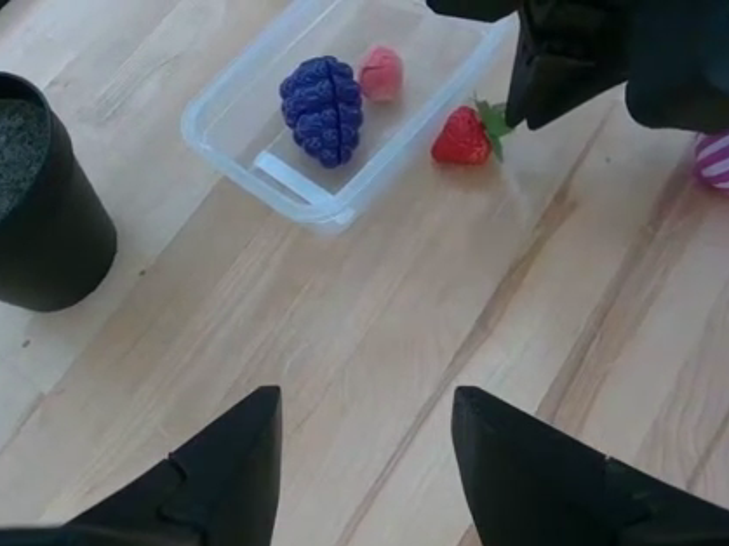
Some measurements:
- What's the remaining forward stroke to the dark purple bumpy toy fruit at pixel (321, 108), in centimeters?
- 24.4 centimeters.
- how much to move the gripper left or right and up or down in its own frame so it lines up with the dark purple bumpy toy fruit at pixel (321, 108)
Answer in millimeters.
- Left by 10 millimeters / up by 58 millimeters.
